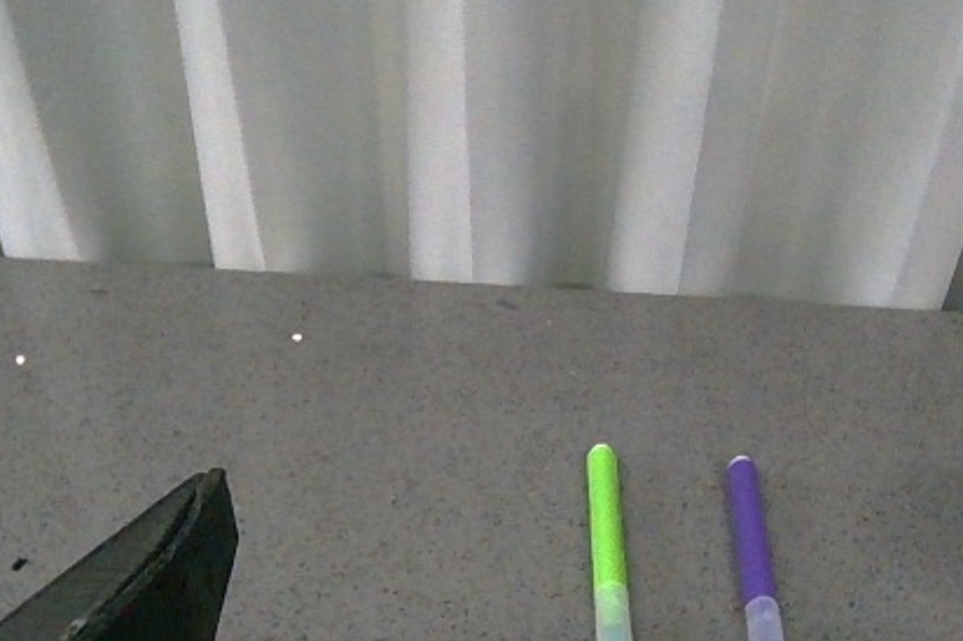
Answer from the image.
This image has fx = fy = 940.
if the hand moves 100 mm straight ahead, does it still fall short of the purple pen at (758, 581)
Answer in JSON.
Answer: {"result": true}
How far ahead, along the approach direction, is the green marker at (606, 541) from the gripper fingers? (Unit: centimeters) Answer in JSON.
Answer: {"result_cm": 26.0}
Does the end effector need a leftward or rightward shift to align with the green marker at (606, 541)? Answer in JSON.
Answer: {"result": "right"}
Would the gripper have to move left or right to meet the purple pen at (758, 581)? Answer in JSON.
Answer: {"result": "right"}
